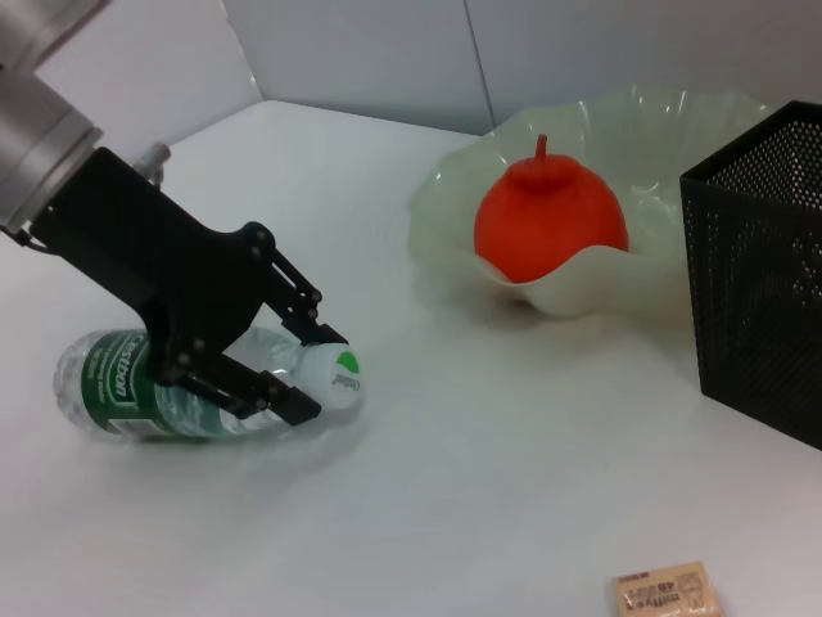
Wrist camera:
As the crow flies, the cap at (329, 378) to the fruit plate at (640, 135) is twenty-six centimetres.
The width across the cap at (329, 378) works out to three centimetres.
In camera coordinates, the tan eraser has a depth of twenty-seven centimetres.
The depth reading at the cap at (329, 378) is thirty-nine centimetres.
